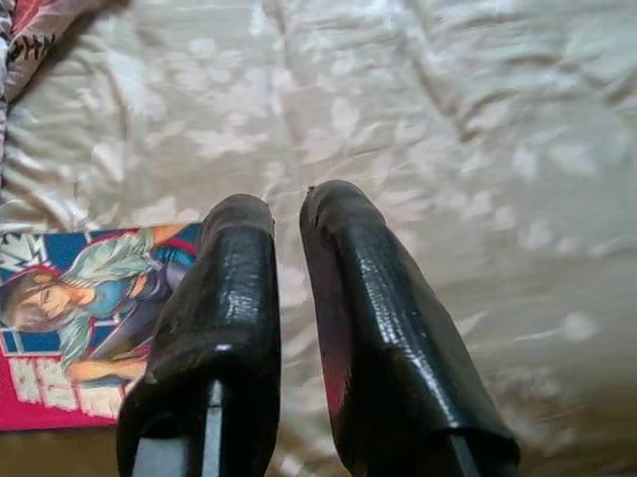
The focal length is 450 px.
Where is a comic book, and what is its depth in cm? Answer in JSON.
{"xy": [78, 299], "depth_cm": 32.3}
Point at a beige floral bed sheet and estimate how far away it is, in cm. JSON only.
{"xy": [479, 115], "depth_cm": 39.2}
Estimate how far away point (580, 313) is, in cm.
31.7
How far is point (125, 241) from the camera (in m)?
0.34
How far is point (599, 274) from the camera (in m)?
0.33
